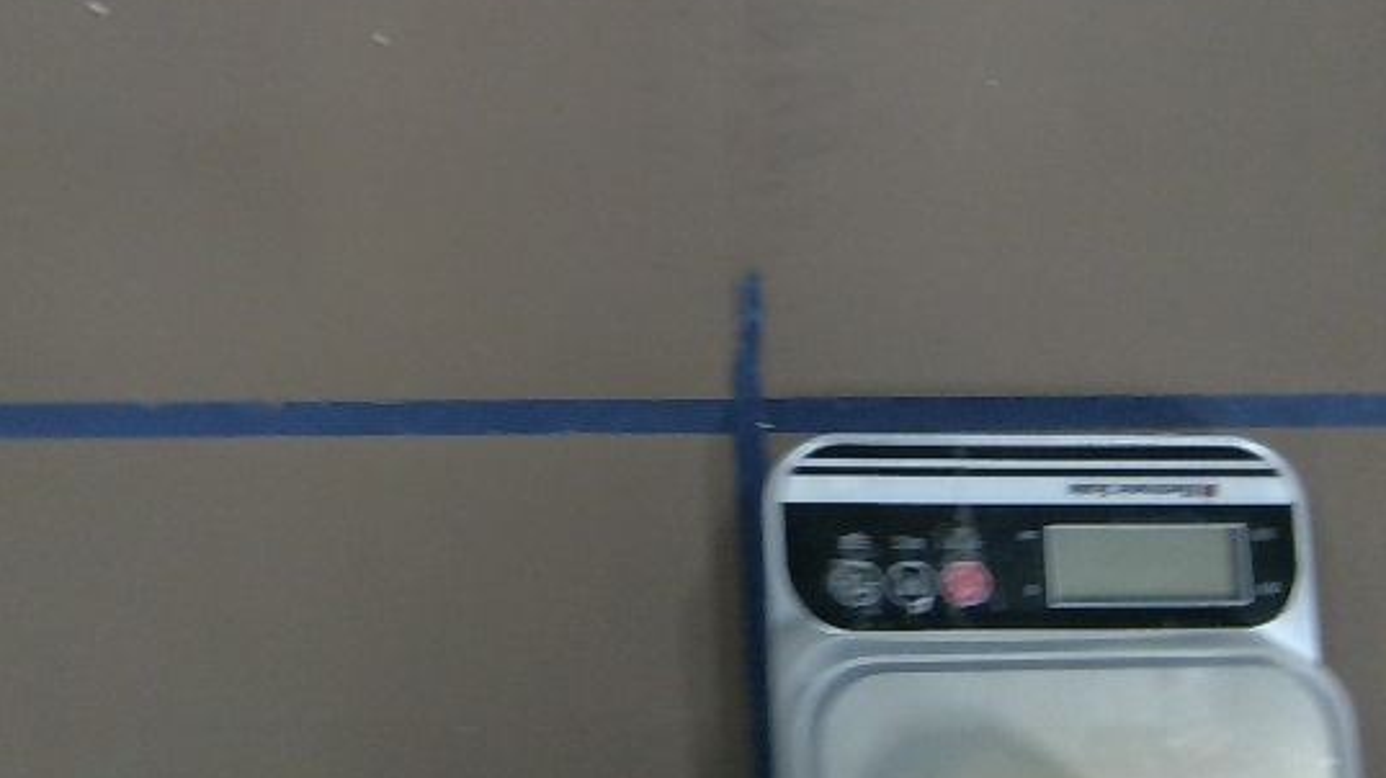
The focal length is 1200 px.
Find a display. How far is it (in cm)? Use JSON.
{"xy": [1101, 565], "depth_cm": 31.6}
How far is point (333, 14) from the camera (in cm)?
34.1
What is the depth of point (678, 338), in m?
0.338
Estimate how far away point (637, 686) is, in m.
0.326
